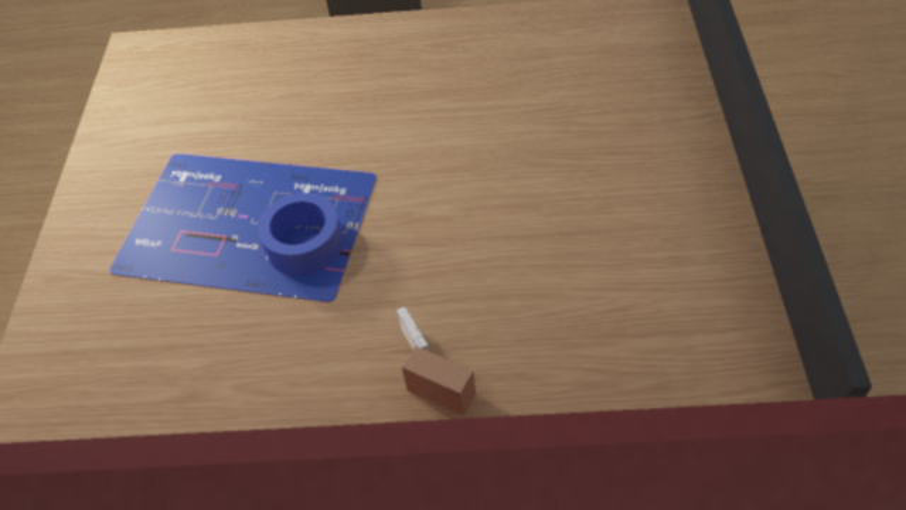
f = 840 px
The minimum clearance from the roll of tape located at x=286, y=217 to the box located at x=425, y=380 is 20.8 centimetres.
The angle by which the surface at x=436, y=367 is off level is 0°.
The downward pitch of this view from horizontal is 52°.
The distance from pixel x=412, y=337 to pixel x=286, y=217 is 28.0 centimetres.
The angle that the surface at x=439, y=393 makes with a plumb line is 0°.
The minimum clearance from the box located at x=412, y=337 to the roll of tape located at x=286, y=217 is 14.7 centimetres.
